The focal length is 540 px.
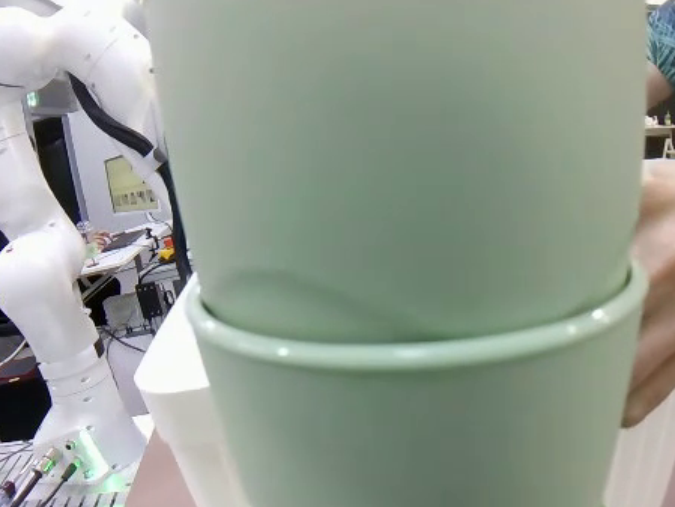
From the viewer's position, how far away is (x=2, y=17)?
0.622 metres

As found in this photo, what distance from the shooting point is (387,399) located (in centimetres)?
6.3

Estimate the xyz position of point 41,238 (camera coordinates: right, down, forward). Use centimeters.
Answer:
(-44.5, -3.2, 72.7)

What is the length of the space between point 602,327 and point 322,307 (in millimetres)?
37

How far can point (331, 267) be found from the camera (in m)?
0.063

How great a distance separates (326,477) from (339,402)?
1.4 centimetres

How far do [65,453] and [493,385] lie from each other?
885mm

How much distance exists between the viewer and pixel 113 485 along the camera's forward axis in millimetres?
750

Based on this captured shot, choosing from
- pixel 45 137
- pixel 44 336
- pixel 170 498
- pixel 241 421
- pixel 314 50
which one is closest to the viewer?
pixel 314 50

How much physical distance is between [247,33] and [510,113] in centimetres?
3.1

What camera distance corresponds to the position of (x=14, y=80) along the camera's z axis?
26.20 inches

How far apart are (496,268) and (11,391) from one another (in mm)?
2575

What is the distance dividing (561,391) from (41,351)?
2.735 feet

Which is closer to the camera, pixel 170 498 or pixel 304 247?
pixel 304 247

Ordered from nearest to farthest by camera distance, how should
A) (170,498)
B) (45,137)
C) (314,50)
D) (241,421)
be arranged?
(314,50) < (241,421) < (170,498) < (45,137)

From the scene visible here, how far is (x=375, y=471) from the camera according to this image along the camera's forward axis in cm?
6.7

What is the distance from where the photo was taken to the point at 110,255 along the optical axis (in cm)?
269.7

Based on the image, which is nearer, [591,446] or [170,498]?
[591,446]

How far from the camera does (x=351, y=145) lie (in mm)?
58

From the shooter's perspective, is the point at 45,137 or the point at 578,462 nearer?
the point at 578,462

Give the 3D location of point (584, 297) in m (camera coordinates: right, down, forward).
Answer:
(0.032, 0.005, 0.065)

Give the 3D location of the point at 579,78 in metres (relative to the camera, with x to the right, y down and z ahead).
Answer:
(0.028, -0.021, 0.057)

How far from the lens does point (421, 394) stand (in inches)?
2.46
